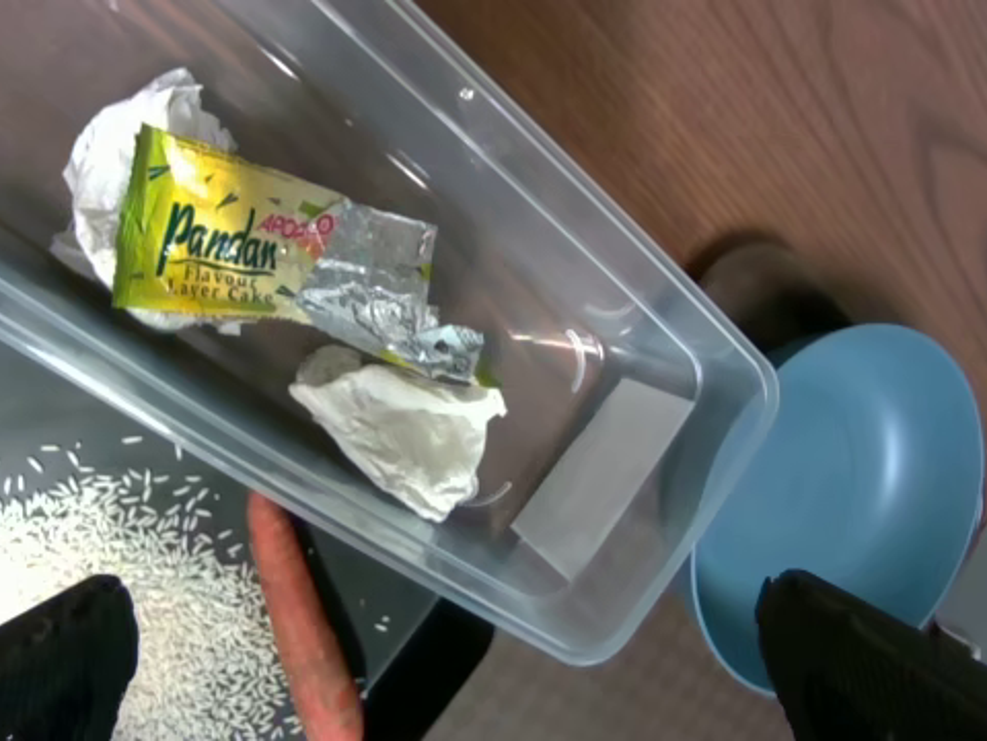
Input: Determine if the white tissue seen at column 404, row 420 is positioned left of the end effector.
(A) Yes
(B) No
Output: (A) Yes
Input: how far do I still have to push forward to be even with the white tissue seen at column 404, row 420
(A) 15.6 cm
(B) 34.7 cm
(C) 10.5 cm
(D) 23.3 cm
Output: (A) 15.6 cm
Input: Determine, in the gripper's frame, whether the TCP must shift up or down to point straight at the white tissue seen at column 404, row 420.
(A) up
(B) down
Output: (B) down
